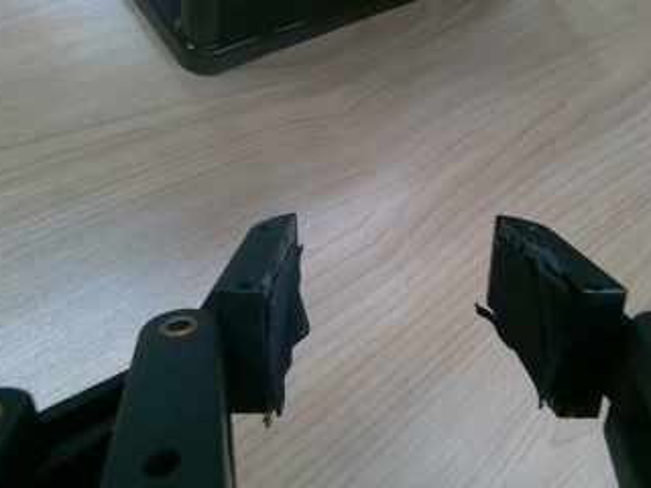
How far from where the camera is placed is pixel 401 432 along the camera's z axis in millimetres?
171

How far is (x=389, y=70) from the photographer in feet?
0.759

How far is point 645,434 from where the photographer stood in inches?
2.39

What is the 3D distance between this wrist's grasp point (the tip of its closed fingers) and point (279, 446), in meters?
0.091

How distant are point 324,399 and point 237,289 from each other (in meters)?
0.108

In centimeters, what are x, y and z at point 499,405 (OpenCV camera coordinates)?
(7.5, 7.0, 18.6)

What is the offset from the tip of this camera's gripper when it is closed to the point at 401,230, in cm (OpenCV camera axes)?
(1.8, -0.8, 9.0)

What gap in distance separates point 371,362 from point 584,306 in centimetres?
11.8

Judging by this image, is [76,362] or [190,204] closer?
[76,362]

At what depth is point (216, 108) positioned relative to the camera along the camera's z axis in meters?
0.196

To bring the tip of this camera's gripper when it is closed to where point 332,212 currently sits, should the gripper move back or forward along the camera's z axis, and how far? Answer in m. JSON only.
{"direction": "forward", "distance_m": 0.084}

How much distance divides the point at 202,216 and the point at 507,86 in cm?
19.1

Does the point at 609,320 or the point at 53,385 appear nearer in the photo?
the point at 609,320

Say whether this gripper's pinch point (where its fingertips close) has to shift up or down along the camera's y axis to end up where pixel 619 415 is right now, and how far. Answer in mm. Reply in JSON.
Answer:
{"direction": "down", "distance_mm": 25}

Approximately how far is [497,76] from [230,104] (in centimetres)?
15.7

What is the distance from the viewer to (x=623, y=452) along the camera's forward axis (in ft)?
0.213

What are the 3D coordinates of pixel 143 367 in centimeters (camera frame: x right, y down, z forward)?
(-2.5, 1.7, 6.3)

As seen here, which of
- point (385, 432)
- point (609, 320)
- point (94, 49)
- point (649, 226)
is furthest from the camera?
point (649, 226)

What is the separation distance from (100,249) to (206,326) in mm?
113

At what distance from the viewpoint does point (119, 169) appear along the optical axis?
17.6 cm

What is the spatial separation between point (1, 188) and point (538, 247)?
176 millimetres

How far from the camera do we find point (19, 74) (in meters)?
0.178

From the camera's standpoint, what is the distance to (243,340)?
0.246 feet

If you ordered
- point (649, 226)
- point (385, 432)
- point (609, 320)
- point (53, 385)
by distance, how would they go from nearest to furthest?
point (609, 320), point (53, 385), point (385, 432), point (649, 226)

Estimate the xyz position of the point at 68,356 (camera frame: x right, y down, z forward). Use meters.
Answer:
(-0.085, 0.037, 0.151)

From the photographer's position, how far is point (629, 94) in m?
0.284

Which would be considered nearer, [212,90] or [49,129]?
[49,129]
